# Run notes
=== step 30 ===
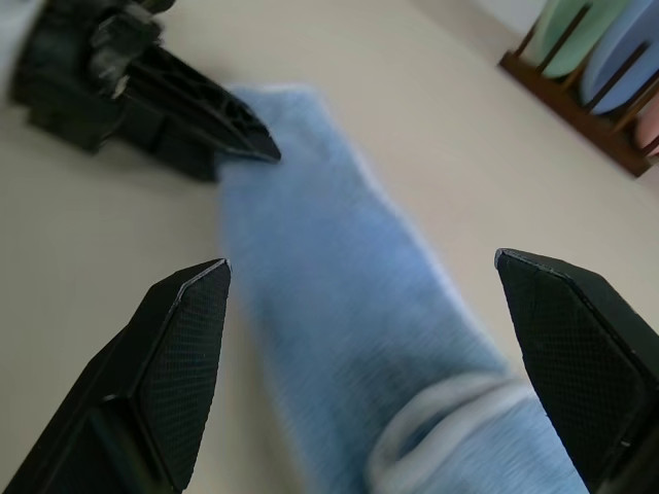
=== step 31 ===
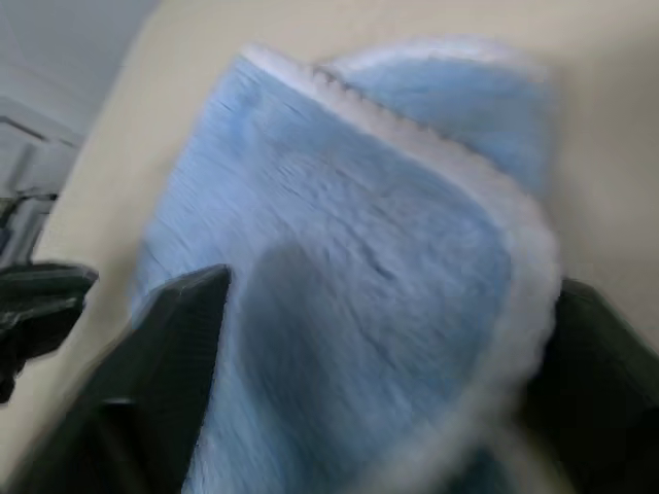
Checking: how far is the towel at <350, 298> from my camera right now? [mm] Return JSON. {"value_mm": 88}
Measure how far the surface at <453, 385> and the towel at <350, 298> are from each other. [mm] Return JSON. {"value_mm": 28}
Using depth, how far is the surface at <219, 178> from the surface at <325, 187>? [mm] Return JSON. {"value_mm": 58}
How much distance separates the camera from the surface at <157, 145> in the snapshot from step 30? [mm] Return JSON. {"value_mm": 203}
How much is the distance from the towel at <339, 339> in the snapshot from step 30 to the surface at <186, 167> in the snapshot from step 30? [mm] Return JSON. {"value_mm": 115}
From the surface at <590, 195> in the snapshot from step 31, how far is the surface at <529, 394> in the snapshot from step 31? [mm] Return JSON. {"value_mm": 44}
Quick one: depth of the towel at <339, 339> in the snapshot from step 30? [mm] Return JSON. {"value_mm": 170}
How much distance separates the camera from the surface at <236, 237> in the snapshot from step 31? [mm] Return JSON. {"value_mm": 128}
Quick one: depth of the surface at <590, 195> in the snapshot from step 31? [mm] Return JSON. {"value_mm": 84}
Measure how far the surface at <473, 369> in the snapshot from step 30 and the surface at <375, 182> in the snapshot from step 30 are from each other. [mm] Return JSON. {"value_mm": 126}
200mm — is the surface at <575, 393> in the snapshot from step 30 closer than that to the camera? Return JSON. {"value": true}
